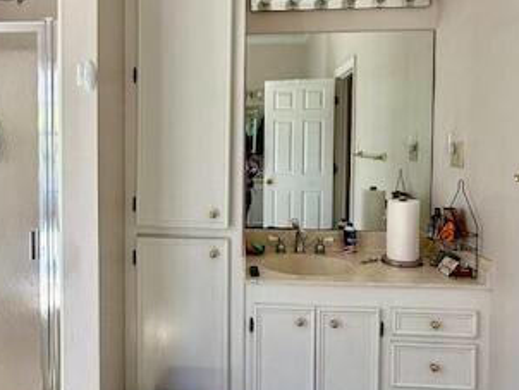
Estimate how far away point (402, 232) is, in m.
2.230
